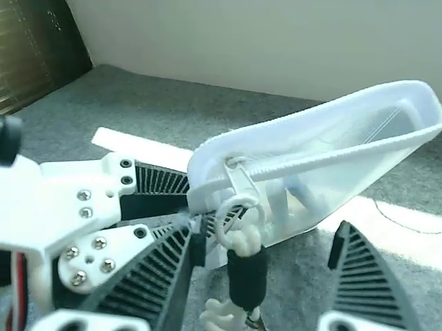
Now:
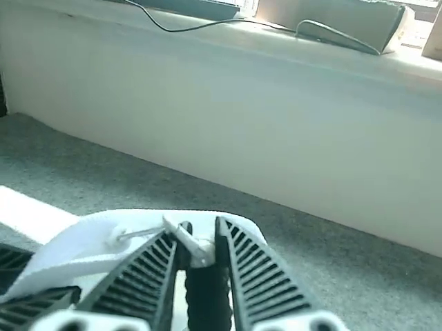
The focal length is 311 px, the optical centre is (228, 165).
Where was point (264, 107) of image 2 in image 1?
out of view
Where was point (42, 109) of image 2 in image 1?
[119, 55]
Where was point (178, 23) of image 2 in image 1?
out of view
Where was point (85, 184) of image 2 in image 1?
[169, 116]
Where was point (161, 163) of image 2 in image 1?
[234, 85]
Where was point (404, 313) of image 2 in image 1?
out of view
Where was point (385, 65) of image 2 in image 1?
out of view
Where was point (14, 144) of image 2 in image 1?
[104, 92]
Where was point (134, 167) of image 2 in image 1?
[209, 94]
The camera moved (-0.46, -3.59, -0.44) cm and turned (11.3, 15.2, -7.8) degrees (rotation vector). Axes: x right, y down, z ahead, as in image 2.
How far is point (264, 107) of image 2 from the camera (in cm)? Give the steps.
In image 1: out of view, so can't triangulate
Depth ≈ 46.5 cm
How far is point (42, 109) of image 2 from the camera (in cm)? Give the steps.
In image 1: (119, 55)
Lens distortion: small
Without the rotation = (119, 55) rotated by (-11.3, -15.2, 7.8) degrees = (38, 90)
Parallax in y = 90 - 109 = -19 px
Pixels from centre = 90 - 165 = -75 px
Depth = (focal length * move down - pixels from centre * move ahead) / parallax = (311 * (-3.59) - (-75) * (-0.44)) / (-19) = (-1116.49 - 33) / (-19) = -1149.49 / (-19) = 60.5 cm
